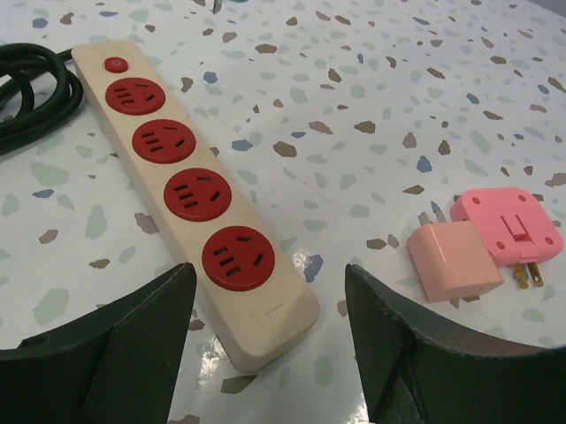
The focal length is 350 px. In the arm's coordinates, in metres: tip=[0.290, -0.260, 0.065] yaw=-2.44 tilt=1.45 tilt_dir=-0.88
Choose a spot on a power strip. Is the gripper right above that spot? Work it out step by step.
Power strip: at (258, 304)
Going straight down, the gripper lands at: (265, 293)
Offset right in the image ≈ -0.003 m
Offset up in the image ≈ -0.005 m
Image right, in the arm's axes = (cos(yaw), sin(yaw)) = (cos(-2.44), sin(-2.44)) = (-0.764, -0.645)
Image up, in the arm's axes = (-sin(yaw), cos(yaw)) = (0.645, -0.764)
Move = offset right × image right + offset up × image up = -0.003 × (-0.764, -0.645) + (-0.005) × (0.645, -0.764) = (-0.001, 0.006) m
Goal = tip + move = (0.290, -0.260) + (-0.001, 0.006) = (0.289, -0.254) m
Distance to move = √((-0.001)² + 0.006²) = 0.006 m
Lined up (within 0.02 m)? 0.006 < 0.02, so yes
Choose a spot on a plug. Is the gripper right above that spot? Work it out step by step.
Plug: at (455, 265)
Going straight down, the gripper lands at: (265, 293)
Offset right in the image ≈ 0.109 m
Offset up in the image ≈ 0.025 m
Image right, in the arm's axes = (cos(yaw), sin(yaw)) = (cos(-2.44), sin(-2.44)) = (-0.764, -0.645)
Image up, in the arm's axes = (-sin(yaw), cos(yaw)) = (0.645, -0.764)
Move = offset right × image right + offset up × image up = 0.109 × (-0.764, -0.645) + 0.025 × (0.645, -0.764) = (-0.067, -0.089) m
Goal = tip + move = (0.290, -0.260) + (-0.067, -0.089) = (0.223, -0.349) m
Distance to move = √((-0.067)² + (-0.089)²) = 0.111 m
Lined up (within 0.02 m)? 0.111 ≥ 0.02, so no
